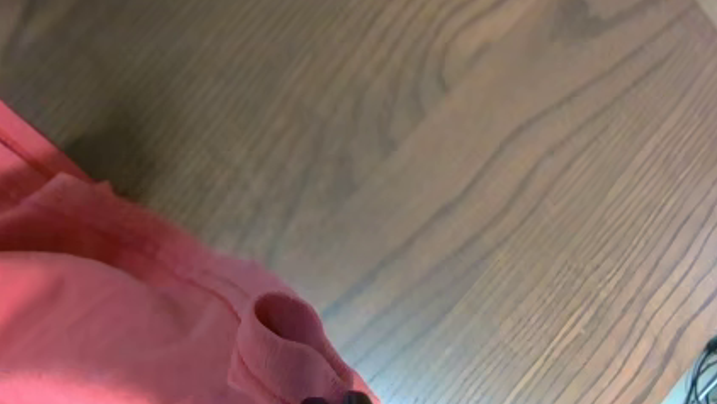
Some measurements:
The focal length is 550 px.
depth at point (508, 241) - 36.0 centimetres.
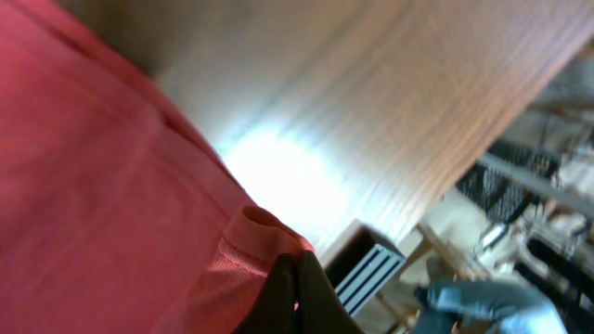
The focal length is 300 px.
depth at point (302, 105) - 21.2 centimetres.
